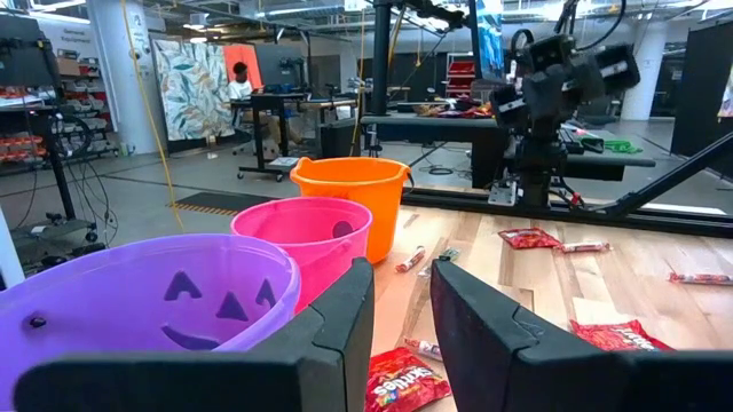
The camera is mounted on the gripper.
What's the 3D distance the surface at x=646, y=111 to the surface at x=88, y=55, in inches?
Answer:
The estimated distance from the surface at x=88, y=55 to the surface at x=646, y=111 is 301.3 inches.
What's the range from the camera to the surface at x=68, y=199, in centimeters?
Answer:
Looking through the camera, the surface at x=68, y=199 is about 275.1 centimeters away.
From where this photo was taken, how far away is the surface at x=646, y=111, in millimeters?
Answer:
The distance from the camera to the surface at x=646, y=111 is 5013 millimeters.
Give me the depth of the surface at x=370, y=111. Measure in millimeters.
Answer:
Seen from the camera, the surface at x=370, y=111 lies at a depth of 1193 millimeters.
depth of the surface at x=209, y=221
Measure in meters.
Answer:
The surface at x=209, y=221 is at a depth of 3.032 meters.
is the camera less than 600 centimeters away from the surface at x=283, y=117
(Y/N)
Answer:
Y
